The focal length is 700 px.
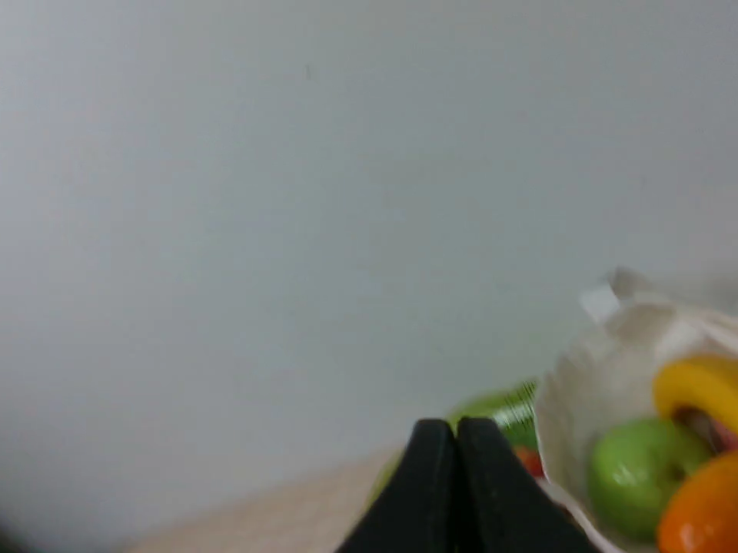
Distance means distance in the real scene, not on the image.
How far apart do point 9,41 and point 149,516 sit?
0.627 m

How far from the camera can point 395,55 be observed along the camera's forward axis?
511 millimetres

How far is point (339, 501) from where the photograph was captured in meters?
0.812

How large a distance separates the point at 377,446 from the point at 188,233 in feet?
1.037

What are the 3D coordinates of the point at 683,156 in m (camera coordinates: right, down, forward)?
(0.239, -0.092, 0.515)

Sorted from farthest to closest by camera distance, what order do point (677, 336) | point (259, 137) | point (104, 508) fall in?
point (104, 508) → point (259, 137) → point (677, 336)

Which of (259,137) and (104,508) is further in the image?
(104,508)

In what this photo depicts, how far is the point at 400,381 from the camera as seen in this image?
2.346 feet

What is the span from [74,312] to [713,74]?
0.621 meters

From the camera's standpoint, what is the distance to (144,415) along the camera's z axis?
2.674 ft

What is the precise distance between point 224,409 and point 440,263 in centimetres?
32.3

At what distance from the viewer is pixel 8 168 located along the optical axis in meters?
0.642

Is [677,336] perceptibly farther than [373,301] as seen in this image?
No

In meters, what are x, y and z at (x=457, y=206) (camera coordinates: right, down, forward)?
(0.074, -0.058, 0.580)

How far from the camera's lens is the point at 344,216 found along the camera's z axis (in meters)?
0.607

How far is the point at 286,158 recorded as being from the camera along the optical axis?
0.581 metres

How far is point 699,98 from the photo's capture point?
1.599ft

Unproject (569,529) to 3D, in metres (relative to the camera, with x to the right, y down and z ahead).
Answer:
(0.023, 0.029, 0.078)

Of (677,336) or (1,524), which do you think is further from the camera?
(1,524)

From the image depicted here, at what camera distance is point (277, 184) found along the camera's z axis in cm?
59.9

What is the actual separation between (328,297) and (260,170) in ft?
0.459

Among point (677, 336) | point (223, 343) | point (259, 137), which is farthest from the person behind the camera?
point (223, 343)

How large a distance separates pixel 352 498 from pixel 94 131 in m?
0.468
